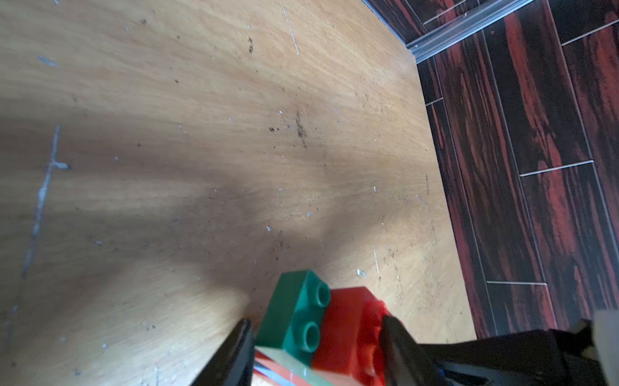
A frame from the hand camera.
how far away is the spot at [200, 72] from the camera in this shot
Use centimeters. 16.4 centimeters
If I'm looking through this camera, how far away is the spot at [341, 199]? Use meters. 0.261 meters
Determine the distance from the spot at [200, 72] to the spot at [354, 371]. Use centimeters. 18.1 centimeters
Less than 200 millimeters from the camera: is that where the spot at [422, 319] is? no
